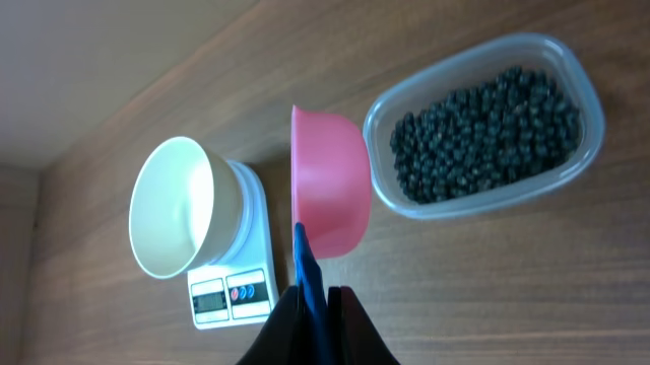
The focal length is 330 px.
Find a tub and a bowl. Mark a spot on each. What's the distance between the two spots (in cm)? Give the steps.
Tub: at (458, 211), depth ≈ 24.3 cm
Bowl: at (174, 207), depth ≈ 46.1 cm
Offset in the image plane ≈ 30.9 cm
Depth offset = 46.1 - 24.3 = 21.8 cm
Total distance = sqrt(offset in the image plane^2 + depth offset^2) = sqrt(30.9^2 + 21.8^2) = 37.8 cm
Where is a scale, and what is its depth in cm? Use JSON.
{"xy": [229, 294], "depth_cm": 42.3}
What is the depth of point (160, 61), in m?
0.62
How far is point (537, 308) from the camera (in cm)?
26.2
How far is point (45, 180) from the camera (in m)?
0.92
